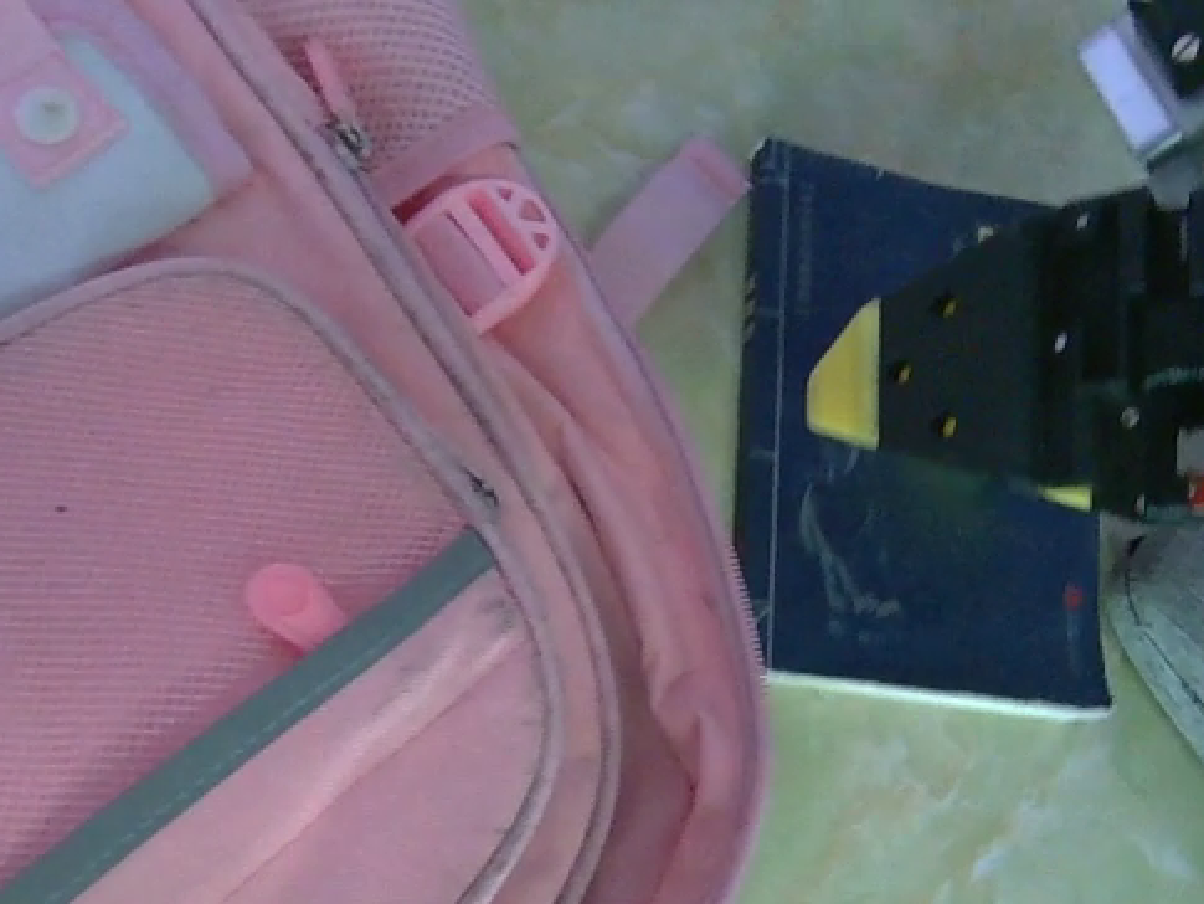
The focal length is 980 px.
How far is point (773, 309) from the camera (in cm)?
32.0
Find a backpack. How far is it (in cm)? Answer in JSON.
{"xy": [214, 582], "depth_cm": 19.5}
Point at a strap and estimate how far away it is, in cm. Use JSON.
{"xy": [683, 204], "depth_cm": 32.7}
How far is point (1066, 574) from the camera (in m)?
0.319
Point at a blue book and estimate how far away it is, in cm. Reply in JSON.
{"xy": [904, 577], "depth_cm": 30.7}
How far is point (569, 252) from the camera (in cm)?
25.2
